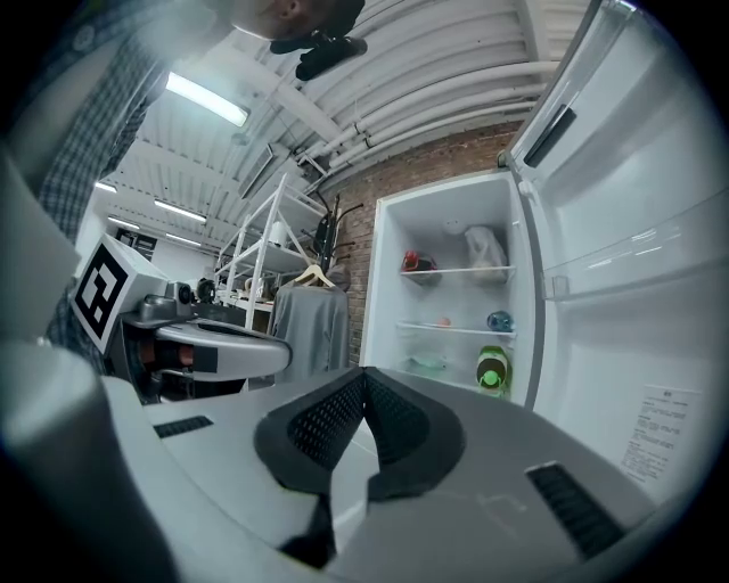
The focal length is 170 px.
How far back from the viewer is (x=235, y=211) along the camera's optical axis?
122.64 inches

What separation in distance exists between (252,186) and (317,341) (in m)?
2.50

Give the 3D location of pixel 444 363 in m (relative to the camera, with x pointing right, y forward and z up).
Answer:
(0.341, 0.676, -0.332)

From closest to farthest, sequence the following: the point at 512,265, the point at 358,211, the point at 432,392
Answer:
1. the point at 432,392
2. the point at 512,265
3. the point at 358,211

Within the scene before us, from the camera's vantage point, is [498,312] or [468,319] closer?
[498,312]

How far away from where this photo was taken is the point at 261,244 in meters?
1.00

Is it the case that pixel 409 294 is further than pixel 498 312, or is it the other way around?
pixel 409 294

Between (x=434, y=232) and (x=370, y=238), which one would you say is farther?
(x=370, y=238)

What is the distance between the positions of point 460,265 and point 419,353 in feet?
1.55

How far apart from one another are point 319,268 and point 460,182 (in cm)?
73.3

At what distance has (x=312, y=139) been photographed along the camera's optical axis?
62.05 inches

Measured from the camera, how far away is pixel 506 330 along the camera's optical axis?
18.55 inches

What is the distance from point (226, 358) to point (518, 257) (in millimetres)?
613

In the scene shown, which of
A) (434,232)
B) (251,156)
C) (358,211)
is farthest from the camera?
(251,156)

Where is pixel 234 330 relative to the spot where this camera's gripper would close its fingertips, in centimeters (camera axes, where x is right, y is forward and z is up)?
(-12.4, 3.7, 1.0)

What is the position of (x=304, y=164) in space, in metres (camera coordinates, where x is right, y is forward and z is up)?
(-0.703, 1.653, 1.404)

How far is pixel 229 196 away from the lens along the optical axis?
8.537 ft

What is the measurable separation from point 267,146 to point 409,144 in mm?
1519

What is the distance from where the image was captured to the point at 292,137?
153.0cm

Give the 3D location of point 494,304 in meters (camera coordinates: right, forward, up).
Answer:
(0.570, 0.658, -0.075)

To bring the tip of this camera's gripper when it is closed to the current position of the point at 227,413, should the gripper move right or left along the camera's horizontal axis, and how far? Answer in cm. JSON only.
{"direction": "left", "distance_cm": 4.3}

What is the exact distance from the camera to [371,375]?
0.10m

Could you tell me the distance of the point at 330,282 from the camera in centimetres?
84.7

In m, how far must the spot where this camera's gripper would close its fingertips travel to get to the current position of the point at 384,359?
0.52

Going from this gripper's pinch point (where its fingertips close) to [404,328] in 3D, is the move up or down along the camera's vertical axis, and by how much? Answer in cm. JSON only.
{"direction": "down", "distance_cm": 12.1}

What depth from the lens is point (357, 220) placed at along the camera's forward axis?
1.50 meters

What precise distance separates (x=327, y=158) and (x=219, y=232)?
14.934 ft
